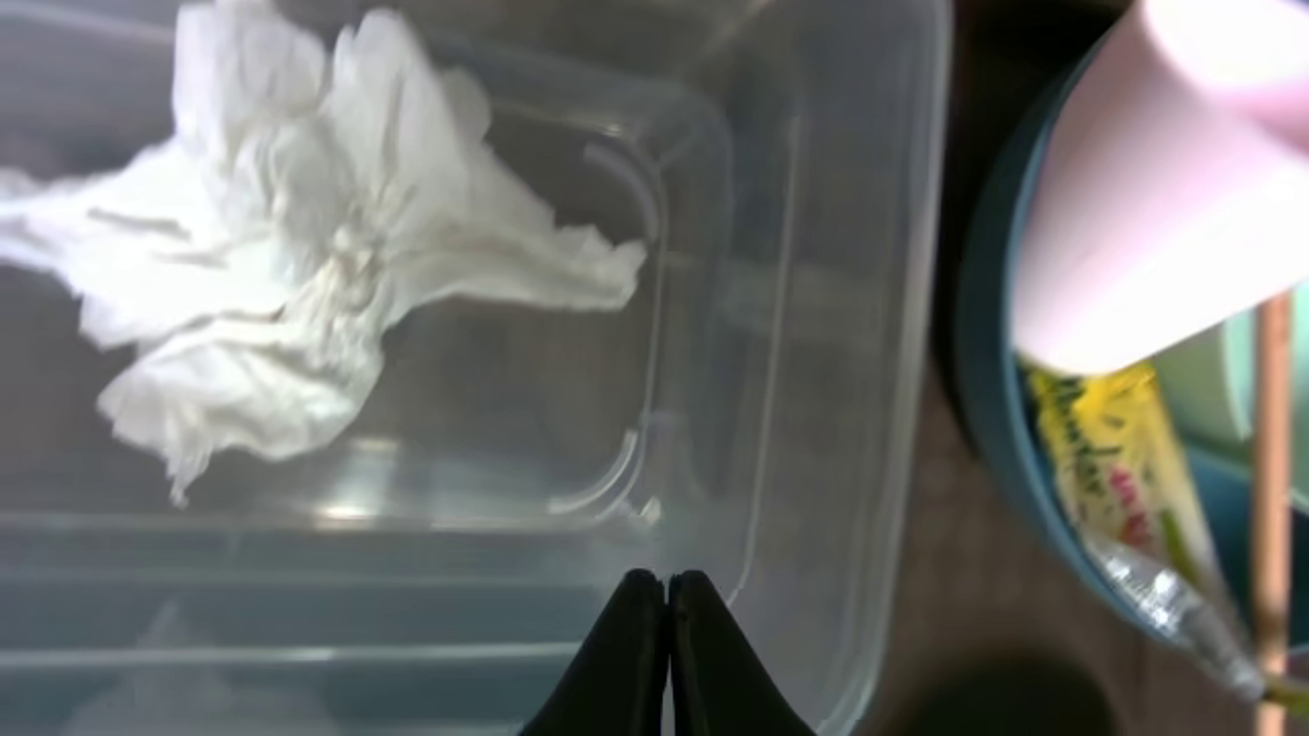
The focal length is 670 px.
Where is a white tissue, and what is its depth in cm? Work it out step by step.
Pixel: (324, 211)
Endpoints: (109, 418), (479, 89)
Size in the image = sqrt((479 - 109)**2 + (418 - 89)**2) = 495 px
Physical size ~ 10.4 cm
Depth = focal length * physical size / size in the image = 670 * 10.4 / 495 = 14.1 cm
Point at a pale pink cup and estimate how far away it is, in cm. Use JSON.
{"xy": [1166, 242], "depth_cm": 14.5}
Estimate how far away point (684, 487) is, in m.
0.196
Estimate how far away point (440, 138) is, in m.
0.141
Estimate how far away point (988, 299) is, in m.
0.179
